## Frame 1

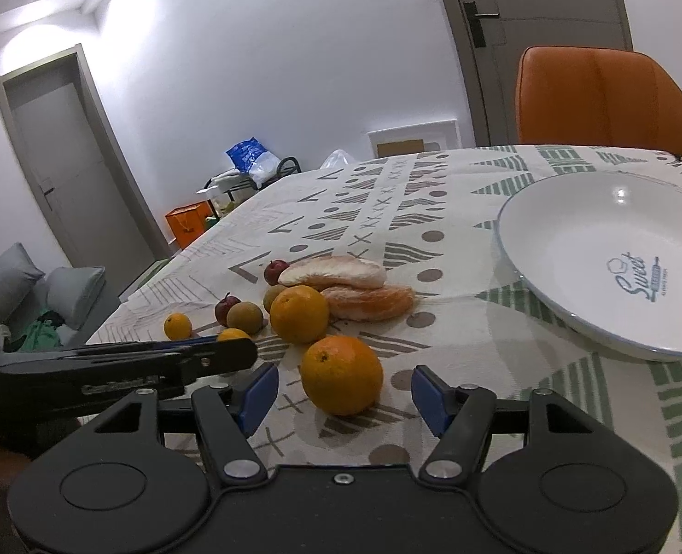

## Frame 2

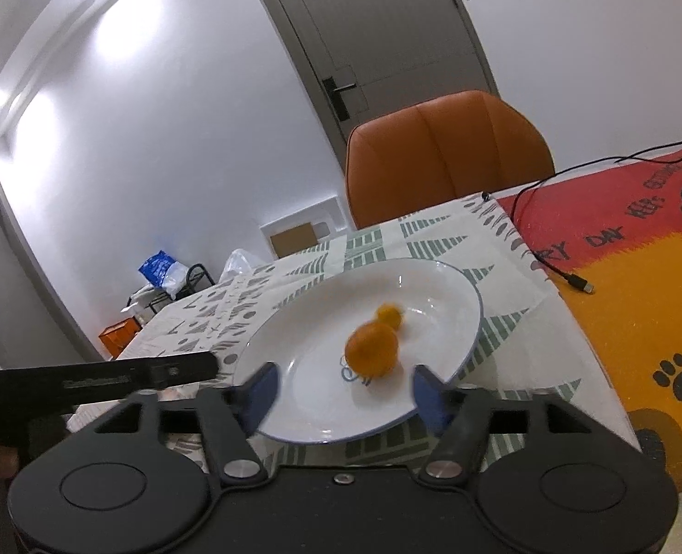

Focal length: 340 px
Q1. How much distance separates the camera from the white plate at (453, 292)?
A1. approx. 0.9 feet

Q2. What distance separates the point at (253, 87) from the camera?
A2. approx. 4.9 feet

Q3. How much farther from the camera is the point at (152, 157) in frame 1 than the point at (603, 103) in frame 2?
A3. 5.4 feet

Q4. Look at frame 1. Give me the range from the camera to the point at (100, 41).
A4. approx. 5.7 feet

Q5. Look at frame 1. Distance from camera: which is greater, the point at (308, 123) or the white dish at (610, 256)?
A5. the point at (308, 123)

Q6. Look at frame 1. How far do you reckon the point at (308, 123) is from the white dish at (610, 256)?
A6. approx. 5.9 feet

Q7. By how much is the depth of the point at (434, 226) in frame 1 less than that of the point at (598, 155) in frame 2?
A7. 1.7 feet

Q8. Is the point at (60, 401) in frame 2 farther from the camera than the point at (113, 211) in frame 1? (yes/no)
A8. no

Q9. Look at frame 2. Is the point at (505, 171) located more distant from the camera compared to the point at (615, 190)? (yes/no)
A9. yes

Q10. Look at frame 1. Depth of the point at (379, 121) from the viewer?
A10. approx. 5.3 feet

